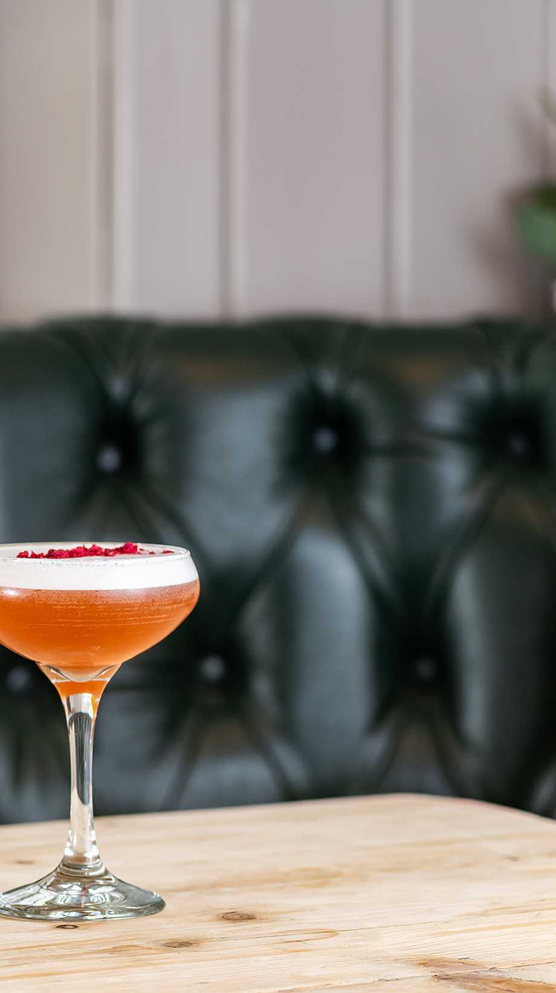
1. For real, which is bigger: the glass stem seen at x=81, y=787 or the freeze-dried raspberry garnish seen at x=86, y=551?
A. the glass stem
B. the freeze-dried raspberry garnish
A
